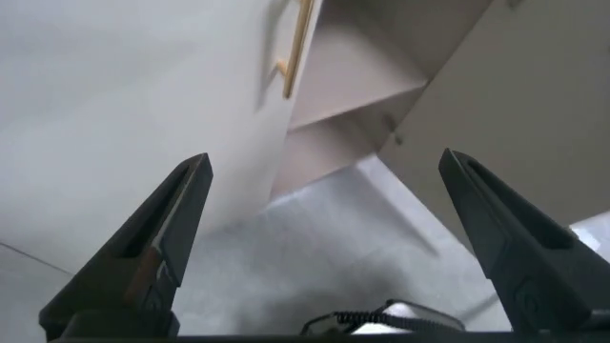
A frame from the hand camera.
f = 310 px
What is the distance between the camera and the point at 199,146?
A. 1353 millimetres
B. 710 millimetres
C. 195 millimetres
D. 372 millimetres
D
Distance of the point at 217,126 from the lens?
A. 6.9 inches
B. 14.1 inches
B
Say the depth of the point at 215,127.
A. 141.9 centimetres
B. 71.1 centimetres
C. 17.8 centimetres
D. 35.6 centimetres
D
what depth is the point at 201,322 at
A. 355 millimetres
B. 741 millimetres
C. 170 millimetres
B
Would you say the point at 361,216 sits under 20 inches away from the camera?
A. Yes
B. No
B
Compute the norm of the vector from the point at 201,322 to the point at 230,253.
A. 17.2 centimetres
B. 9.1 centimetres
A
